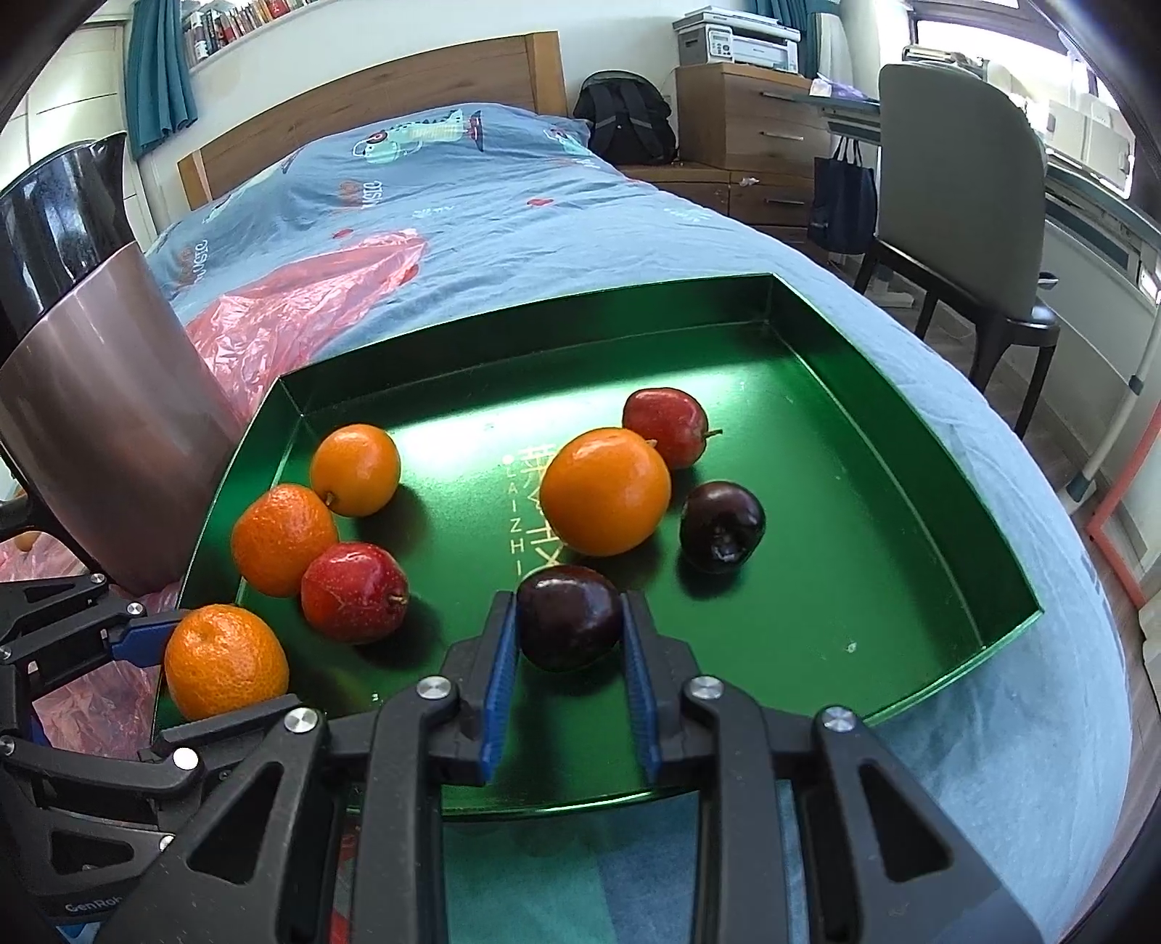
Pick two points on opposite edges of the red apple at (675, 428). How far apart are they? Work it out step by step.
Physical size ≈ 3.4 cm
Endpoints: (636, 391), (702, 453)
Size in the image = √((702 - 636)² + (453 - 391)²) = 91 px
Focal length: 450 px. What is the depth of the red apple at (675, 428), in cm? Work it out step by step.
Depth = focal length · physical size / size in the image = 450 · 3.4 / 91 = 16.8 cm
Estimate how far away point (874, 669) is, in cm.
10.9
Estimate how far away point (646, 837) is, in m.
0.09
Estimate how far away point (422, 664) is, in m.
0.13
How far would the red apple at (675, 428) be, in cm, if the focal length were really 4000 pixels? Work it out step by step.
Depth = focal length · physical size / size in the image = 4000 · 3.4 / 91 = 149.5 cm
